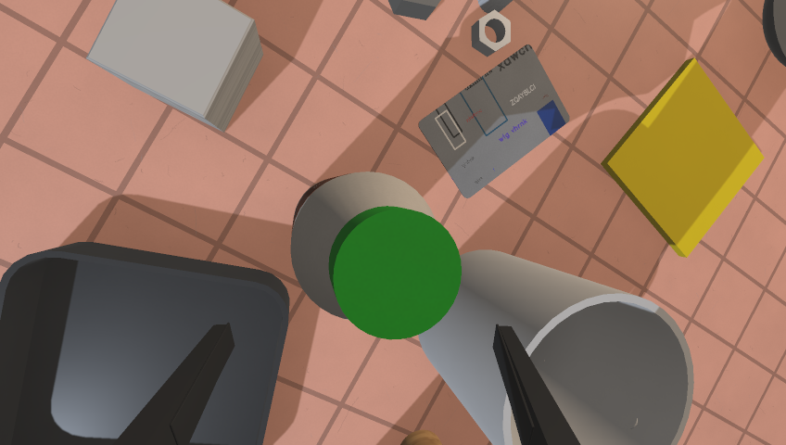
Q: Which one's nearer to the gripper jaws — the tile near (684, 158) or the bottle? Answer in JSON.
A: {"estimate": "bottle"}
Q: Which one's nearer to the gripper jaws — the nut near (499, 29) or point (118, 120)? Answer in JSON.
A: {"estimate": "point (118, 120)"}
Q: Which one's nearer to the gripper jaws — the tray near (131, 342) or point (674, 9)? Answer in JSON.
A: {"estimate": "tray"}
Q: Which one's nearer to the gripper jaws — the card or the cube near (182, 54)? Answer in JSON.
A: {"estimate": "cube"}
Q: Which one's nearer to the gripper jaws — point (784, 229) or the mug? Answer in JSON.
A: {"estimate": "mug"}
